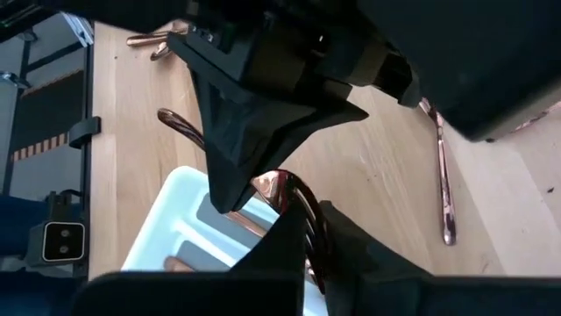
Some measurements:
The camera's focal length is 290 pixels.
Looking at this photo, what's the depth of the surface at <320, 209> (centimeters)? about 9.3 centimeters
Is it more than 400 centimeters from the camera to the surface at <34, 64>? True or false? false
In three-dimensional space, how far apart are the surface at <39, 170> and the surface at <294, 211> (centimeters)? about 210.5 centimeters
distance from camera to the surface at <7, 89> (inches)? about 77.4 inches
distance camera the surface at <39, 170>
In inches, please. about 64.7 inches
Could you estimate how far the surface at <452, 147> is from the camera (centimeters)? about 25.3 centimeters
